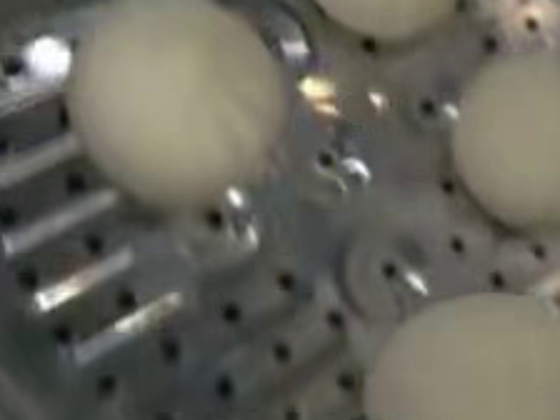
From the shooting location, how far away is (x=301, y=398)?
1.057 feet

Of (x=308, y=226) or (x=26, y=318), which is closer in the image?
(x=26, y=318)

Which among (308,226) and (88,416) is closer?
(88,416)

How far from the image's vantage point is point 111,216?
1.057 feet

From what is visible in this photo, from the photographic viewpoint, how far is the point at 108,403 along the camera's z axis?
0.307m

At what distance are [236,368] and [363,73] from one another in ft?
0.433

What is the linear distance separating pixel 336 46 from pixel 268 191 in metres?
0.069

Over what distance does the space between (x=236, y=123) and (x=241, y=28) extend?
0.038 metres

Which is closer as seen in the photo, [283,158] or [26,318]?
[26,318]

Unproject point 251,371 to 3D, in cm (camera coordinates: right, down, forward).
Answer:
(-0.9, 6.2, 32.1)

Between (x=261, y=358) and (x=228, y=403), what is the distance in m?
0.020

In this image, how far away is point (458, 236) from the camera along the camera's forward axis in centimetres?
34.5

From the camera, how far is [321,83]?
0.347 meters

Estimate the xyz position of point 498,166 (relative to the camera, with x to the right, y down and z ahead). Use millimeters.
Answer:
(88, -18, 322)

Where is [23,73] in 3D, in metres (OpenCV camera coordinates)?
(-0.089, -0.049, 0.326)

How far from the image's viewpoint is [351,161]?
1.129 ft

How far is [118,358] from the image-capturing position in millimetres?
312

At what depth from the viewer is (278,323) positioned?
32.7 cm

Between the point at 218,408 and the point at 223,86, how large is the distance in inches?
4.67

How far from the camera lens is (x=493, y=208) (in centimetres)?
33.4
